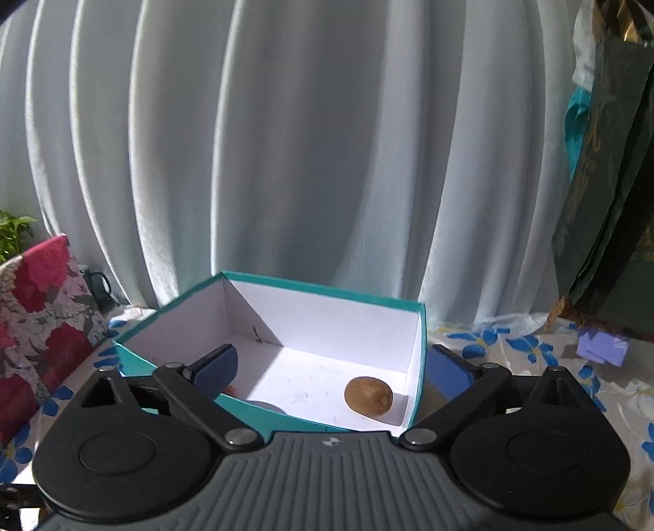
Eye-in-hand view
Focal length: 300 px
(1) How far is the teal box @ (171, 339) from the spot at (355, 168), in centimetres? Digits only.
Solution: 34.2
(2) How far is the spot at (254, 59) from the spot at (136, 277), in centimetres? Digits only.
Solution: 44.1
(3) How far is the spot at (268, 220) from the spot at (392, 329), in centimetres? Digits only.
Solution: 23.6
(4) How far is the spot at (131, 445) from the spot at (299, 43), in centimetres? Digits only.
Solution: 45.4
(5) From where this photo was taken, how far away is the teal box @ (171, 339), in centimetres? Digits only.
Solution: 33.6
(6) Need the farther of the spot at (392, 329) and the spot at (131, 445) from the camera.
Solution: spot at (392, 329)
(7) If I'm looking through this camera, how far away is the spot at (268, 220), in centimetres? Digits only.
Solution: 44.1
